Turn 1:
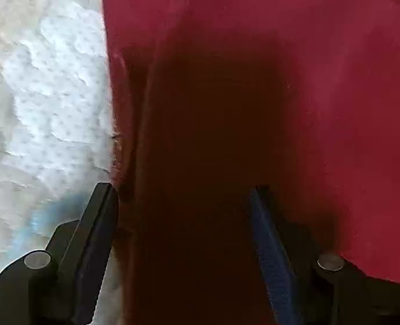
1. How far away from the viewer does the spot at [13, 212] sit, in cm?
14.5
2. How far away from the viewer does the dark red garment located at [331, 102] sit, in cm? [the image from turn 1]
16.9
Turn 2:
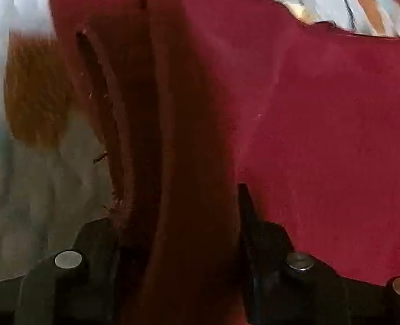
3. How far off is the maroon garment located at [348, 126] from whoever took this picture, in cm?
21.9
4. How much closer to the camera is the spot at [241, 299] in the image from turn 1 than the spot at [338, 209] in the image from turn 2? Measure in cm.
6.2
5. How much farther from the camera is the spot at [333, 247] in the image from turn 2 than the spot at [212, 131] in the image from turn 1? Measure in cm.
4.4
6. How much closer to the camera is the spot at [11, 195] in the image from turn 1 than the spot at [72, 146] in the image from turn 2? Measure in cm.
2.4
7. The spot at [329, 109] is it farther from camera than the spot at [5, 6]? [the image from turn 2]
Yes.
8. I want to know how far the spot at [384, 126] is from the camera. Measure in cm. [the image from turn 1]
17.4
